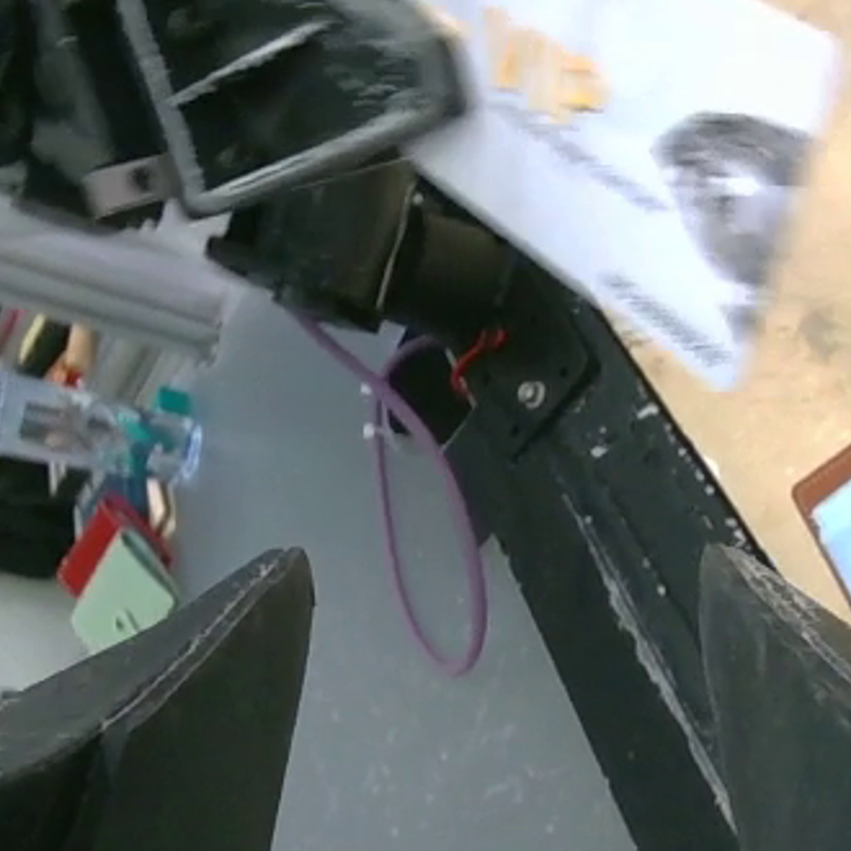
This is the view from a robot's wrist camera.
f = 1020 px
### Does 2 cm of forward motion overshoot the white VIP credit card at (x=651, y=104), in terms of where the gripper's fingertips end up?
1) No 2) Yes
1) No

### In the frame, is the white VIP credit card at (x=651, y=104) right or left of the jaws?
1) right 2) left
1) right

